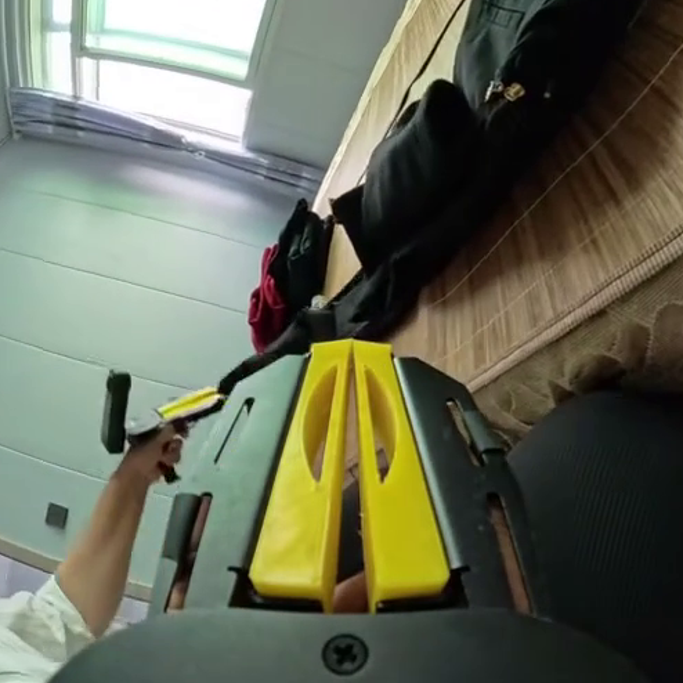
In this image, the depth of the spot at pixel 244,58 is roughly 221.2 centimetres.
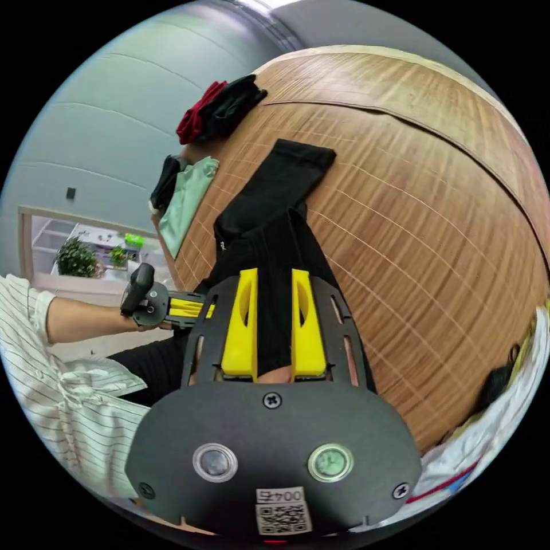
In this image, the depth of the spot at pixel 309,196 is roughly 31.4 centimetres.
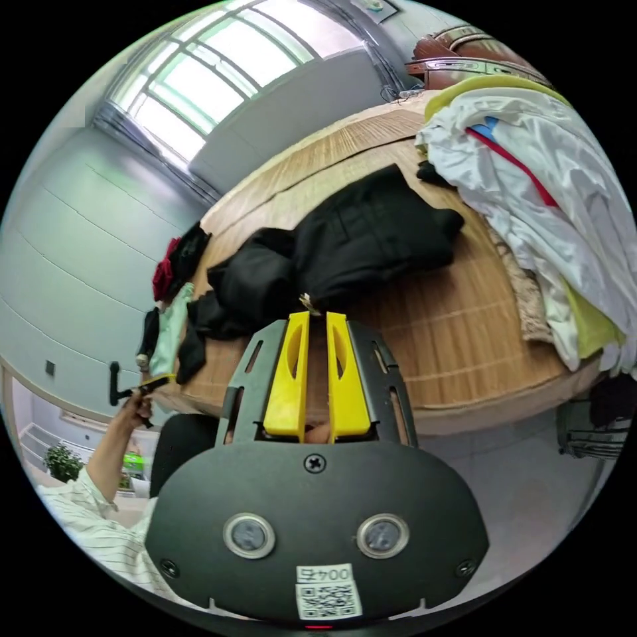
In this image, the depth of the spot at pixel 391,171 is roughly 23.6 centimetres.
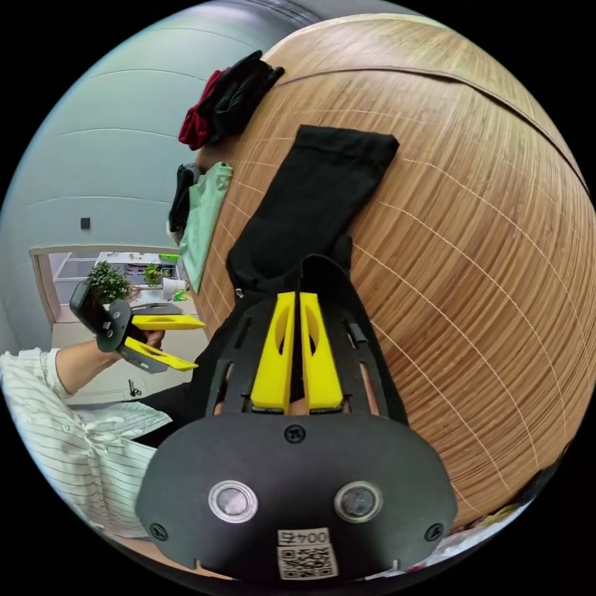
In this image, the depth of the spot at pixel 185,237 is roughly 63.1 centimetres.
